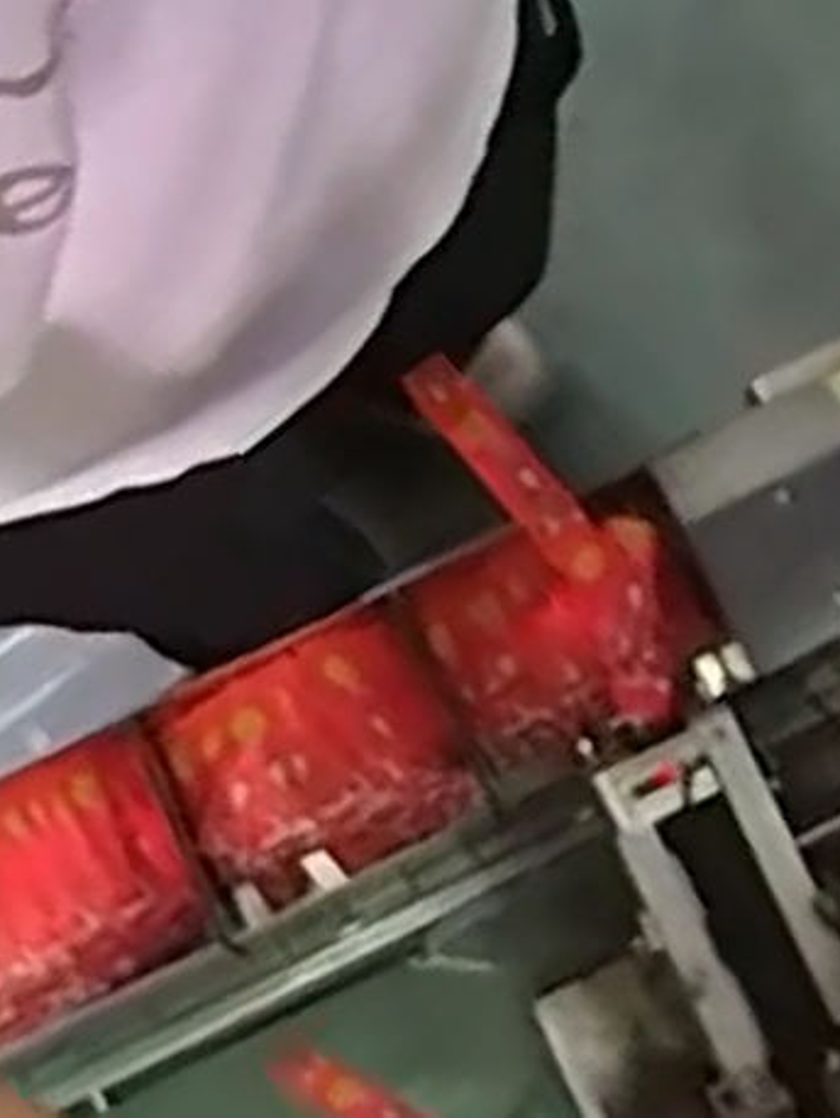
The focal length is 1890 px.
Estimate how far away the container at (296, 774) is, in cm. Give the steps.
Edge pixels: (188, 824), (446, 705)
Physical size ≈ 15.2 cm
Size in the image = √((446 - 188)² + (824 - 705)²) = 284 px
Depth = focal length · physical size / size in the image = 1890 · 15.2 / 284 = 101.2 cm
